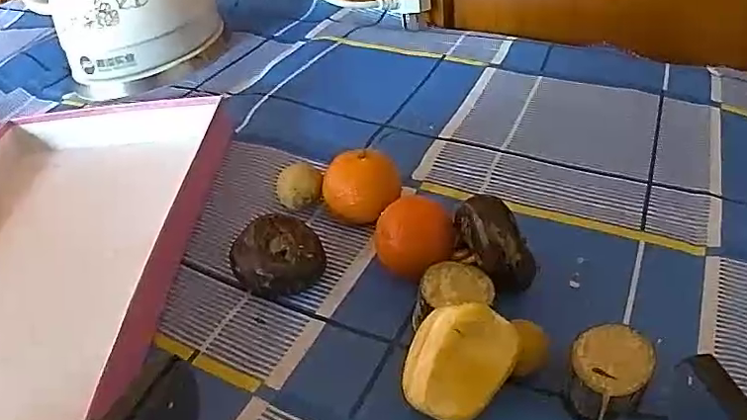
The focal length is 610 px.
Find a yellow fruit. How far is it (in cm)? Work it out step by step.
Position in the image: (463, 349)
Edges: (423, 412), (491, 310)
Size in the image = sqrt((491 - 423)^2 + (412 - 310)^2) = 123 px
Actual size ≈ 4.7 cm
Distance from the camera = focal length * actual size / size in the image = 610 * 4.7 / 123 = 23.3 cm
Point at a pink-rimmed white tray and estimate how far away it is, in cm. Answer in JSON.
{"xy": [35, 278], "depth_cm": 28.3}
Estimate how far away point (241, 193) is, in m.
0.34
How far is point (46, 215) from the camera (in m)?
0.33
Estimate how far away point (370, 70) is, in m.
0.46
